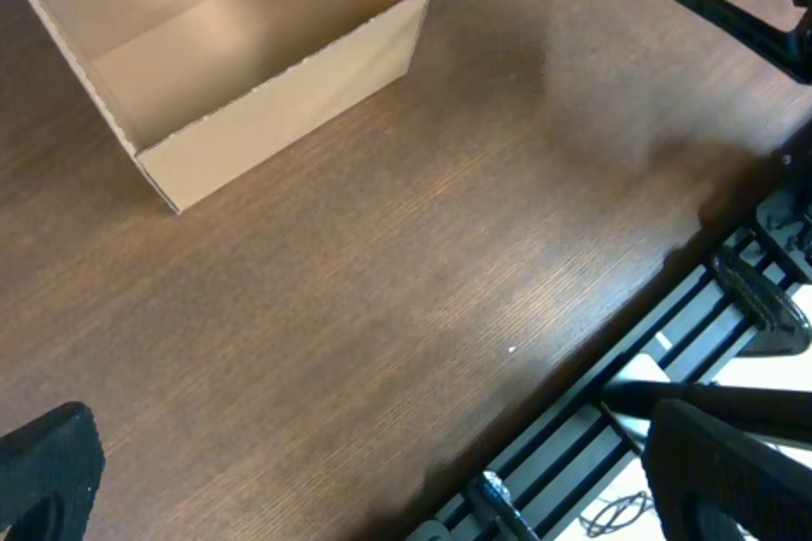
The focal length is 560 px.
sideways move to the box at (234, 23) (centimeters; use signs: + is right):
-10.7
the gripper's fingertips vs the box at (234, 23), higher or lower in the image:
lower
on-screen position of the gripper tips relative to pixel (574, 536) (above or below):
above
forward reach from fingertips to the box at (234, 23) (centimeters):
36.6
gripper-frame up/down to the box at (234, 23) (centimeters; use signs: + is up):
2.8
